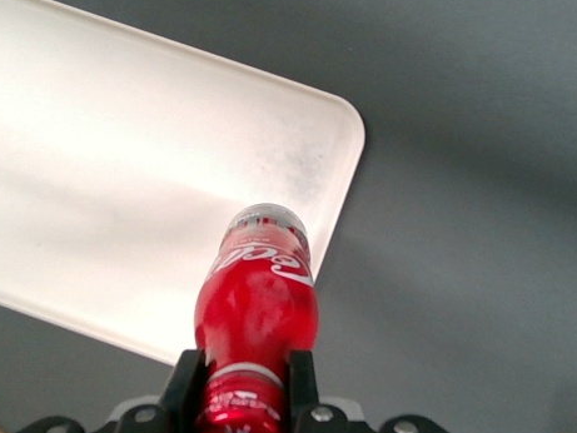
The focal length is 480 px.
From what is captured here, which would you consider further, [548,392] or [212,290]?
[548,392]

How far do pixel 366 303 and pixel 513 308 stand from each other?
0.427 feet

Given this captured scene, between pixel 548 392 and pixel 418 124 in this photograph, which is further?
pixel 548 392

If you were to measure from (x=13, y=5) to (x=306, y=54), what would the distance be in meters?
0.254

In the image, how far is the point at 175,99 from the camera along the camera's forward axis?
1.340 feet

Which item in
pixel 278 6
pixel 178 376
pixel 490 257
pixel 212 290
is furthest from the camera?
pixel 490 257

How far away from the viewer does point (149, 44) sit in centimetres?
40.2

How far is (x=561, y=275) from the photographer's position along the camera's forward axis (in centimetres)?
42.9

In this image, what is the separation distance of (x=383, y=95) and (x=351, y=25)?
64 millimetres

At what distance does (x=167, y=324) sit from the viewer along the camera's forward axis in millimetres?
434

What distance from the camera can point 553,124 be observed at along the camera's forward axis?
16.19 inches

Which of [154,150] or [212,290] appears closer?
[212,290]

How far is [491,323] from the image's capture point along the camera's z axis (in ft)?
1.426

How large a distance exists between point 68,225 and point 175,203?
3.95 inches

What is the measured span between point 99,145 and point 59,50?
8.7 centimetres

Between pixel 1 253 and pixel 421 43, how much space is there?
16.24 inches

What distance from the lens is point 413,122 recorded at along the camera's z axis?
1.350 feet

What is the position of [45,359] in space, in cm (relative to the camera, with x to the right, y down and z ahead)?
(-22.8, 13.4, 44.2)

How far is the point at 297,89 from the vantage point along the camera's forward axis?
1.335 ft

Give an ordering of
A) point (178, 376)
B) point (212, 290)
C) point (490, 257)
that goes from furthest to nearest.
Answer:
point (490, 257), point (212, 290), point (178, 376)

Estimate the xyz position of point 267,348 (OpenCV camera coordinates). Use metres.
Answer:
(-0.007, 0.041, 0.151)

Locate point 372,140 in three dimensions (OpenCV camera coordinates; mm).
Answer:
(71, -65, 414)

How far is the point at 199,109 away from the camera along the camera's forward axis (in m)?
0.409
